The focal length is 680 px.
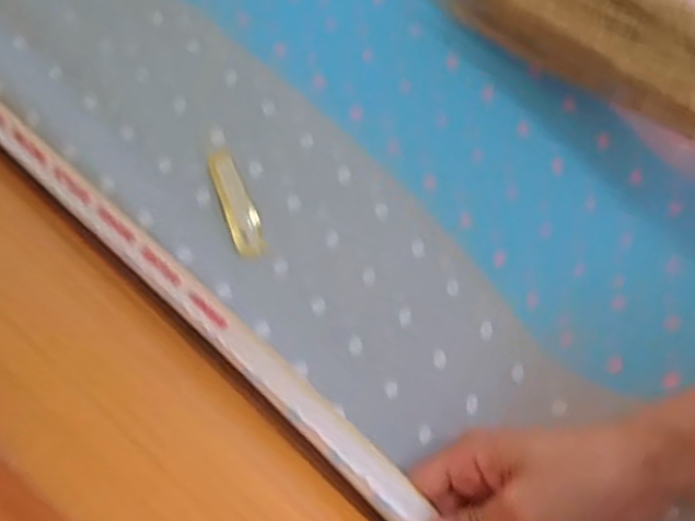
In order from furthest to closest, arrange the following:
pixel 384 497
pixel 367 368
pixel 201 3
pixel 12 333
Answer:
pixel 201 3
pixel 367 368
pixel 384 497
pixel 12 333

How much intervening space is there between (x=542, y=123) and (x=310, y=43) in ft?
0.482

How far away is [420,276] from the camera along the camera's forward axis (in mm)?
381

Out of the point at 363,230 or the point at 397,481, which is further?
the point at 363,230

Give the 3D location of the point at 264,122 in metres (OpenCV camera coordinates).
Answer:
(-0.049, -0.081, 0.395)

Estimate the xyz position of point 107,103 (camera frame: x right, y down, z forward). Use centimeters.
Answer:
(-14.1, -9.2, 39.7)

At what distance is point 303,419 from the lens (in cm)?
34.0

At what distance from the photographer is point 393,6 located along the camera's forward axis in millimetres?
412

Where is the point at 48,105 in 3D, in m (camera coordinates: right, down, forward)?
(-0.174, -0.090, 0.393)

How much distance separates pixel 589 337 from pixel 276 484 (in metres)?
0.197

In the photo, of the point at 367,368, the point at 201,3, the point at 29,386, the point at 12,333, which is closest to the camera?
the point at 29,386

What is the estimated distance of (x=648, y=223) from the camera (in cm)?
39.3

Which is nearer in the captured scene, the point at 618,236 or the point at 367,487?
the point at 367,487

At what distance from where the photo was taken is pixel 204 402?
307 mm

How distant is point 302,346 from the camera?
0.367m

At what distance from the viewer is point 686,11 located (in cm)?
34.9

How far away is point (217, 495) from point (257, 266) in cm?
16.0

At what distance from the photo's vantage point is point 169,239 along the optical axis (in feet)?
1.234

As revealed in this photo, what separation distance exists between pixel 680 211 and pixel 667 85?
85 mm

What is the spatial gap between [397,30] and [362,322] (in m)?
0.178

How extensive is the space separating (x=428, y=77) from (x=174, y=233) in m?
0.175

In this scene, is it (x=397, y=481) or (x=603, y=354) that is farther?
(x=603, y=354)

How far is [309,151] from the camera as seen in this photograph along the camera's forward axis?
0.392 meters
